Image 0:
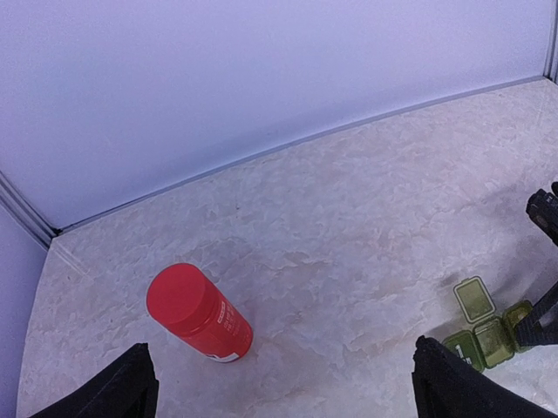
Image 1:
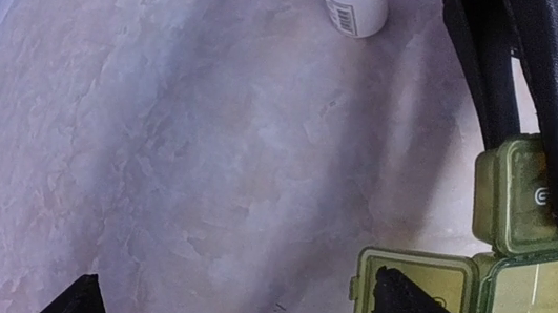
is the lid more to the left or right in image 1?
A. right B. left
A.

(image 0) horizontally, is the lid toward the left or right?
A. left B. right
B.

